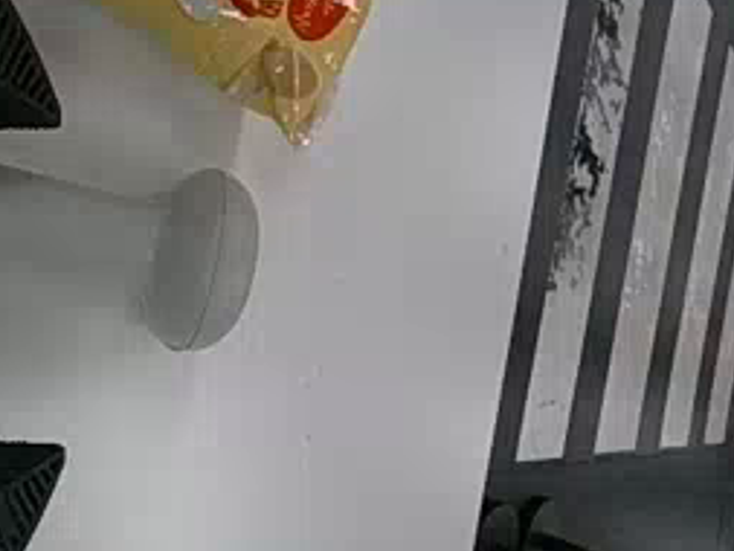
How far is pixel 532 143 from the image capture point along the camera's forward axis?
512 mm

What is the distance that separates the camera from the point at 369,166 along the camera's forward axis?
36.5 centimetres

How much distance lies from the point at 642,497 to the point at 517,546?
141.6 cm

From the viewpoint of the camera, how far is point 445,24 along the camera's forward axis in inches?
16.04

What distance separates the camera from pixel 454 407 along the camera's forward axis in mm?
465

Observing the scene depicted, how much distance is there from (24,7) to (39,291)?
0.102 m

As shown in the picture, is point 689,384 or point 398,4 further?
point 689,384

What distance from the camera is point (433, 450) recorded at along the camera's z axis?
45.1cm

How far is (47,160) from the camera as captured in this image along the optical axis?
0.221 meters

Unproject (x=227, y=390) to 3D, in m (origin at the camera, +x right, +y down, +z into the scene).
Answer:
(-0.068, 0.056, 0.301)

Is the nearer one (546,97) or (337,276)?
(337,276)

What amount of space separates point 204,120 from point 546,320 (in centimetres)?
219.0

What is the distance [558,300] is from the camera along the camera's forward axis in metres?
2.402

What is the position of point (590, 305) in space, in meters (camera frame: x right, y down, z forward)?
(0.870, 0.122, 2.626)

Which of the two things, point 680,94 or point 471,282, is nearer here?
point 471,282

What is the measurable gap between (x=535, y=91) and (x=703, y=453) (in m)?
4.489

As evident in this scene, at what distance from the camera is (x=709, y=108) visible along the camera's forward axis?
139.13 inches
